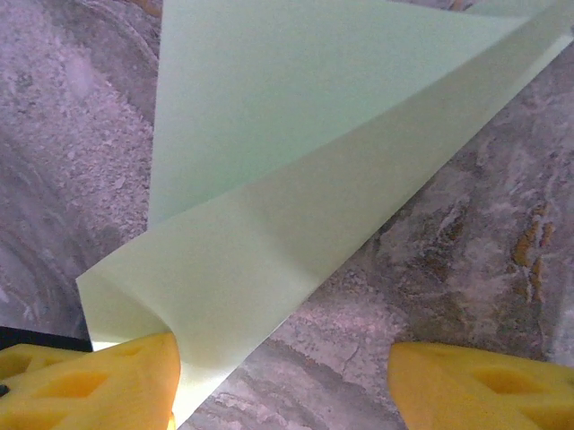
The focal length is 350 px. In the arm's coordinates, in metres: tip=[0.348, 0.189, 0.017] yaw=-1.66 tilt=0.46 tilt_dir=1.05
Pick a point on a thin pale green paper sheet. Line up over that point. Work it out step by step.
Thin pale green paper sheet: pixel (308, 114)
Where the gripper would land: (303, 331)
Offset right in the picture ≈ 0.004 m
Offset up in the picture ≈ 0.060 m
Picture right, in the arm's axes = (cos(yaw), sin(yaw)) = (cos(-1.66), sin(-1.66)) = (-0.089, -0.996)
Picture up, in the arm's axes = (-sin(yaw), cos(yaw)) = (0.996, -0.089)
Move = offset right × picture right + offset up × picture up = 0.004 × (-0.089, -0.996) + 0.060 × (0.996, -0.089) = (0.059, -0.009) m
Target = tip + move = (0.348, 0.189) + (0.059, -0.009) = (0.407, 0.180) m
Distance to move = √(0.059² + (-0.009)²) = 0.060 m
Lined up before moving (within 0.02 m)? 0.060 ≥ 0.02, so no
